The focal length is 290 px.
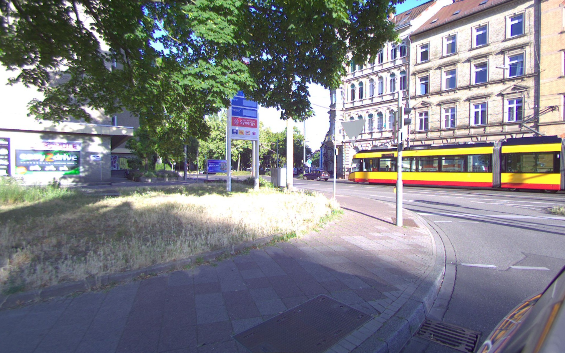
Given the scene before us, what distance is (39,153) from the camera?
19.5m

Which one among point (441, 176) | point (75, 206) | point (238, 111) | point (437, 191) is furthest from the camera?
point (441, 176)

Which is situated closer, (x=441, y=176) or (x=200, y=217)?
(x=200, y=217)

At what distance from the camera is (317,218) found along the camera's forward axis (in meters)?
7.27

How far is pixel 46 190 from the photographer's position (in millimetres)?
10477

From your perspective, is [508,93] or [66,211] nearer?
[66,211]

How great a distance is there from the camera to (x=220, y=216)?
692 cm

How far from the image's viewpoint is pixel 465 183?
21457 mm

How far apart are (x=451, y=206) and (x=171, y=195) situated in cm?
1113

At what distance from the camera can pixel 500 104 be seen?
26.4 meters

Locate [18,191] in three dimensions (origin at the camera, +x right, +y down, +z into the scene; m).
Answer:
(-8.14, 0.54, 9.15)

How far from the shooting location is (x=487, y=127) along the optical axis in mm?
27122

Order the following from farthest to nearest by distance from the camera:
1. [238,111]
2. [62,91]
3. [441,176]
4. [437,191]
[441,176]
[437,191]
[238,111]
[62,91]

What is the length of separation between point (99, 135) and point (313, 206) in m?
19.0

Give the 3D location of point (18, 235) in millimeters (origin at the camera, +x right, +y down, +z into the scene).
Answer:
(-3979, 917, 4469)

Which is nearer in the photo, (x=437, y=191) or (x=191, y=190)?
(x=191, y=190)

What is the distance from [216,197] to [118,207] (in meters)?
3.65

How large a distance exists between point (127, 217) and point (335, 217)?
203 inches

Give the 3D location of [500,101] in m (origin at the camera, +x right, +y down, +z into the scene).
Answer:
(19.97, -6.26, 26.32)

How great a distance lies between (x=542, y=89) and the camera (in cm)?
2412

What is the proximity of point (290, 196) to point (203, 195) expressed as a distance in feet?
11.5

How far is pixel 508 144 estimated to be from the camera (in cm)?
1951

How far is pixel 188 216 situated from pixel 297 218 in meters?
2.57
